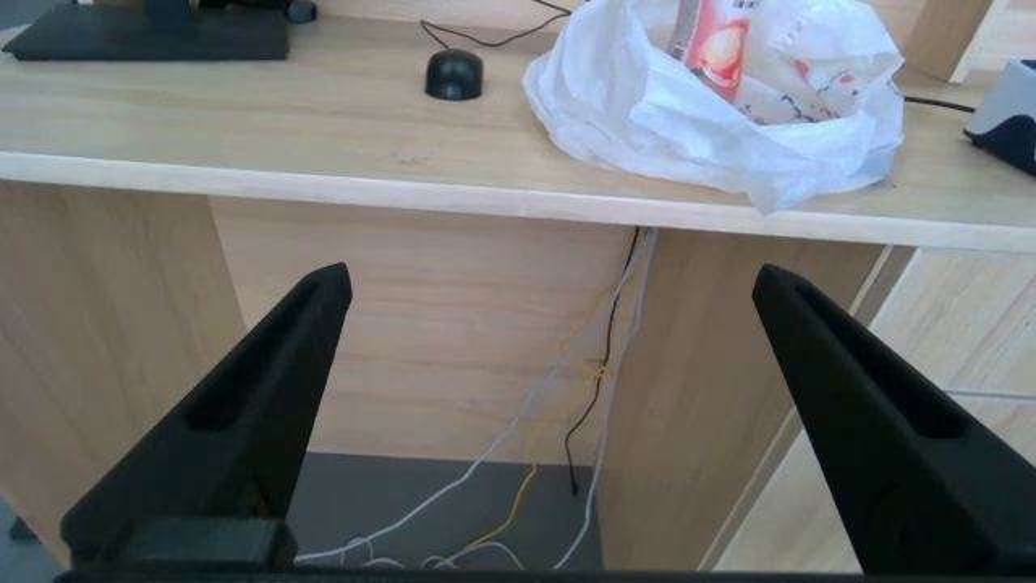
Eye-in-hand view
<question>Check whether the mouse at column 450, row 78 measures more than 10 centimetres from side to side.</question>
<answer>No.</answer>
